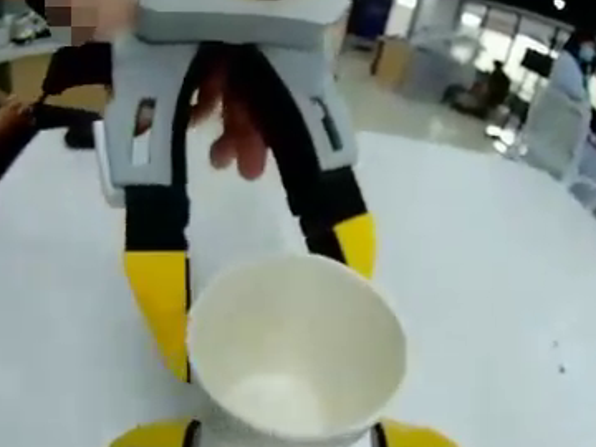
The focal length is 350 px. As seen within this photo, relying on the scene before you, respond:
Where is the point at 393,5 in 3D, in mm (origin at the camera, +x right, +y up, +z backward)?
(1461, 3369, -4504)

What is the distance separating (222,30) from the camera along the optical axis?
11.6cm

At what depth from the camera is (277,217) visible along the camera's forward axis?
35.5cm

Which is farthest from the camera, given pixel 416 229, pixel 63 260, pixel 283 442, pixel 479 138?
pixel 479 138

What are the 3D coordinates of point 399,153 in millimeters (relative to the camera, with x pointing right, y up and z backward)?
(176, 125, -587)

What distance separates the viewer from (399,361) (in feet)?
0.35

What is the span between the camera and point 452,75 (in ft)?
14.24

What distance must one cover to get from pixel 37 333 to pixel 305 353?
0.20 m

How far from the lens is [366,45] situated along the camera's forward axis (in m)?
4.97

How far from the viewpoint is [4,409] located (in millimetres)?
138

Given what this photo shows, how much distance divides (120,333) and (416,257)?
0.931 ft

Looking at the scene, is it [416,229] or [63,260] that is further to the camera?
[416,229]

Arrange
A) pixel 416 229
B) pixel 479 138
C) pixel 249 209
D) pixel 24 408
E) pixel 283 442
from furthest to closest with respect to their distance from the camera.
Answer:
pixel 479 138 → pixel 416 229 → pixel 249 209 → pixel 24 408 → pixel 283 442

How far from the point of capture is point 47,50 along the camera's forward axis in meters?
1.32

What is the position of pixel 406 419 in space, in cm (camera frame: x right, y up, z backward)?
(7.4, -12.8, -20.0)

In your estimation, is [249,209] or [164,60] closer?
[164,60]

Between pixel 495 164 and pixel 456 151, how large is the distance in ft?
0.37

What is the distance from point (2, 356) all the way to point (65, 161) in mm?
291

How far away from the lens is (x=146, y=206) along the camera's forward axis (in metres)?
0.11

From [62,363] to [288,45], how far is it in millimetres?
227

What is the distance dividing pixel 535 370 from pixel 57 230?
0.47 meters

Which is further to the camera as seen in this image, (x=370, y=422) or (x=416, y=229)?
(x=416, y=229)

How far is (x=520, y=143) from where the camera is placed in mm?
1765
